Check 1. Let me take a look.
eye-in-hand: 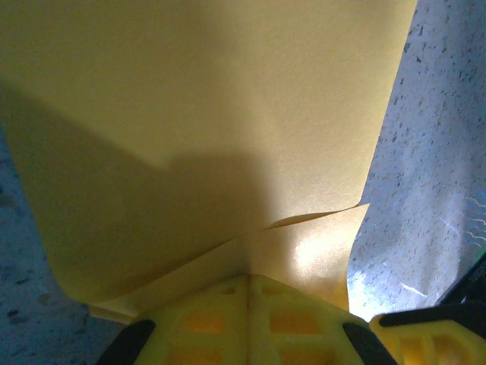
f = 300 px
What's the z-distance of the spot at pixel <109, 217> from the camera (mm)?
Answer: It's roughly 61 millimeters from the lens.
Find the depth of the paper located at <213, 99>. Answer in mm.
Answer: About 66 millimeters from the camera.
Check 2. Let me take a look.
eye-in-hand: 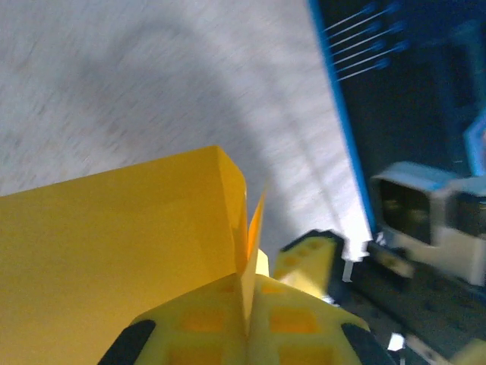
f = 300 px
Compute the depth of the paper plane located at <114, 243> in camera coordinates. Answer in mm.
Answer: About 169 millimeters from the camera.
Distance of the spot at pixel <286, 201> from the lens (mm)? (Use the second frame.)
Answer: Maybe 382 millimeters.
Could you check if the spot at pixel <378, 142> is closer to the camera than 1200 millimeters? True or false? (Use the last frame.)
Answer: true
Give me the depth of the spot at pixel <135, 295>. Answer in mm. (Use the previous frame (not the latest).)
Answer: I'd say 70 millimeters.
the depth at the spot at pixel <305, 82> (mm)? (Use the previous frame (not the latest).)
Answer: Roughly 80 millimeters.
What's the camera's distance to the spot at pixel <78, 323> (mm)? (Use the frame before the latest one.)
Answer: Close to 63 millimeters.
